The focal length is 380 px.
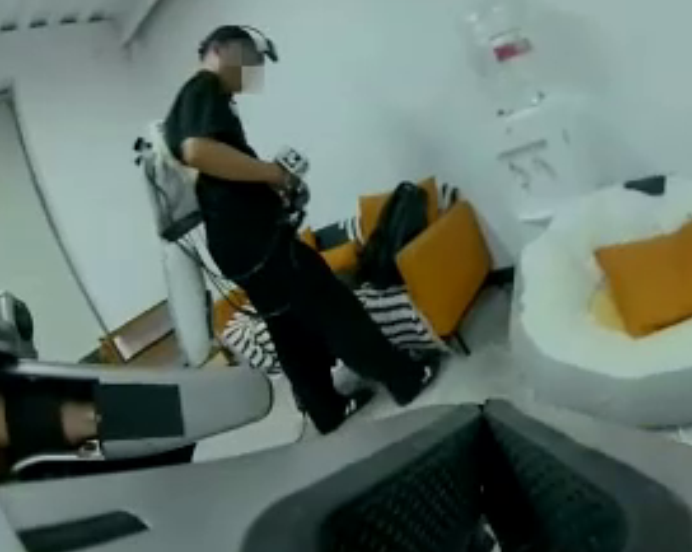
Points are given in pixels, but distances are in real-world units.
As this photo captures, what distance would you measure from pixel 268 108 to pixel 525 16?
1659 mm

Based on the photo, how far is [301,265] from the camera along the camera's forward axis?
1418mm

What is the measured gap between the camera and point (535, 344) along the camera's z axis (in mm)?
983

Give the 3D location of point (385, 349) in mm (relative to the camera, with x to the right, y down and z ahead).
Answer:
(144, 286, 1520)

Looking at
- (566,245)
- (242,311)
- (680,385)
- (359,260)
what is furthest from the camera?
(242,311)

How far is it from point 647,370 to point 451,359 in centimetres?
94.2

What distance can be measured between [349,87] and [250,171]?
982 mm

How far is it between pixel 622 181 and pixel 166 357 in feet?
9.406

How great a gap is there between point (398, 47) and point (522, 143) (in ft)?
2.884

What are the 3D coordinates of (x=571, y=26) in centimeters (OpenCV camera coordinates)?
(86.6, -103.4, 117.9)

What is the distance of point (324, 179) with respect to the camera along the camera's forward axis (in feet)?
7.645

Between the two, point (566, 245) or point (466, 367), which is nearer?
point (566, 245)

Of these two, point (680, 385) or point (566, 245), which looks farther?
point (566, 245)

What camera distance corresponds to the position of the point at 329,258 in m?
2.414

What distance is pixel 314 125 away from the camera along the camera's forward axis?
7.209ft

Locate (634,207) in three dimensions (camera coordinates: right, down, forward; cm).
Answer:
(98.6, -21.6, 106.3)

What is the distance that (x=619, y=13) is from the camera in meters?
1.034

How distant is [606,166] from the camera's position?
135.7 cm

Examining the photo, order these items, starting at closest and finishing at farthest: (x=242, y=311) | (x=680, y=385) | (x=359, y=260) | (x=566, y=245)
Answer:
1. (x=680, y=385)
2. (x=566, y=245)
3. (x=359, y=260)
4. (x=242, y=311)

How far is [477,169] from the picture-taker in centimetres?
174.5

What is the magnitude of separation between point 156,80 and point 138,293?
162.7 cm

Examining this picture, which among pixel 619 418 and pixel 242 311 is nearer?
pixel 619 418

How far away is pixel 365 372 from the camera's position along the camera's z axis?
1.539 metres
